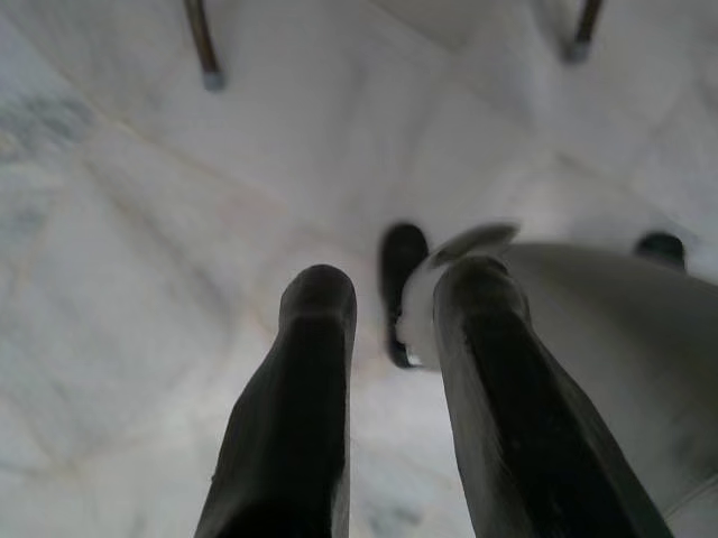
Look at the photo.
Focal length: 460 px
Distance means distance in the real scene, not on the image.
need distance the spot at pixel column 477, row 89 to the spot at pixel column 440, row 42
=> 7.0 cm
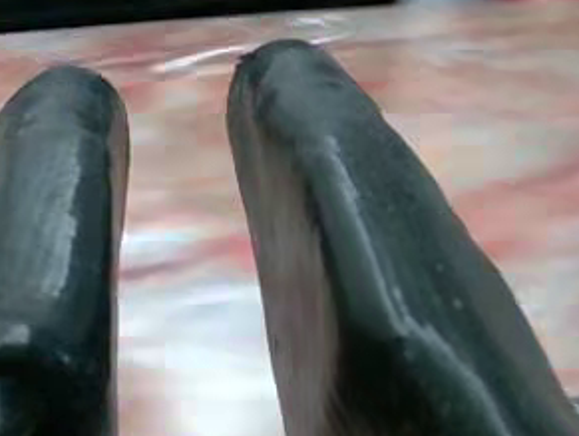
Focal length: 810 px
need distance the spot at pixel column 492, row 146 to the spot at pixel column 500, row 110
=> 7.4 cm
